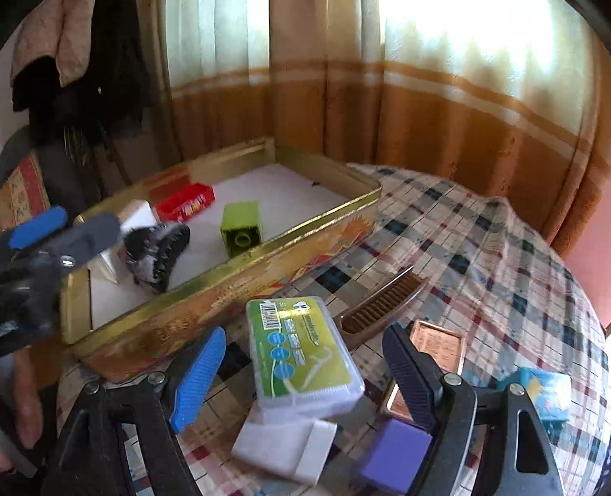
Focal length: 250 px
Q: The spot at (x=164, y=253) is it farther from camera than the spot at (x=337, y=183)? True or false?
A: false
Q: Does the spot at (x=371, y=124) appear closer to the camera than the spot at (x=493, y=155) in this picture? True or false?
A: false
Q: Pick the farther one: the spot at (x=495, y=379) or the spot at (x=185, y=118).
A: the spot at (x=185, y=118)
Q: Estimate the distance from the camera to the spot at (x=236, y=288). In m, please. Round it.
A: 0.15 meters
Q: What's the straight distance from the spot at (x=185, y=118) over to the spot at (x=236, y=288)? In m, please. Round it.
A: 1.32 meters
